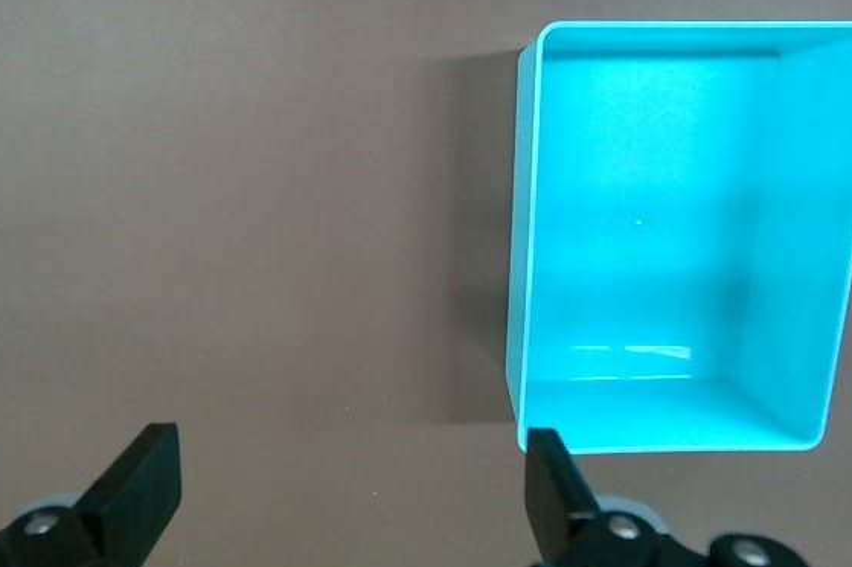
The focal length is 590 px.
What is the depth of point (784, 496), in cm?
58.7
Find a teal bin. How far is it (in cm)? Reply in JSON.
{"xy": [695, 156], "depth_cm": 50.6}
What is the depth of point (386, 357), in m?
0.546
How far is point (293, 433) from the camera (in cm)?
56.3
